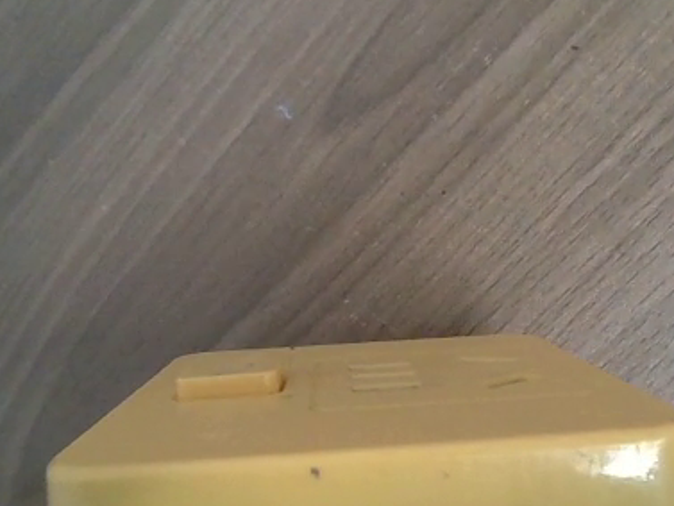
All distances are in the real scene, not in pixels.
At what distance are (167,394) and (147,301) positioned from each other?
0.053 m

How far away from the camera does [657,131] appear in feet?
0.394

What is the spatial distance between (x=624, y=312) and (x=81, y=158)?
107 millimetres

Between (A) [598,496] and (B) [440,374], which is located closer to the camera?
(A) [598,496]

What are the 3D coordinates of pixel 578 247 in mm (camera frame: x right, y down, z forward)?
(43, -1, 123)

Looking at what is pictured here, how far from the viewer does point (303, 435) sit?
0.065 meters

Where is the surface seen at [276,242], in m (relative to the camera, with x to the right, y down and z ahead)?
(-0.011, -0.002, 0.134)

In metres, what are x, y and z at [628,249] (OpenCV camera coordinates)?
(0.052, -0.001, 0.121)

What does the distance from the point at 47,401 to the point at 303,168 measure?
0.070 m

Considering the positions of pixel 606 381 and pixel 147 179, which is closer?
pixel 606 381

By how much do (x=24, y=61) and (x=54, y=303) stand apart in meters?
0.047

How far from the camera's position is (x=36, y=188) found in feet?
0.472

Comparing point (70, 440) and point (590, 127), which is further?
point (70, 440)

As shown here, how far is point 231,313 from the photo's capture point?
0.447ft

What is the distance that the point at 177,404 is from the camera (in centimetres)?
8.3

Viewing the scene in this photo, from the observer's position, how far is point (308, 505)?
0.191 feet

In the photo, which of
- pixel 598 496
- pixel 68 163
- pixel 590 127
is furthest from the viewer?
pixel 68 163

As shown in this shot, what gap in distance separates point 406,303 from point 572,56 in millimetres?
53

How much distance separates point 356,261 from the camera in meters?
0.131

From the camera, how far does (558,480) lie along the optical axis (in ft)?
0.189

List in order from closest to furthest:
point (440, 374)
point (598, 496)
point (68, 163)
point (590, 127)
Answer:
point (598, 496) → point (440, 374) → point (590, 127) → point (68, 163)

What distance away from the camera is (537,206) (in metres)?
0.124

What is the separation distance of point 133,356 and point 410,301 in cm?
5.6
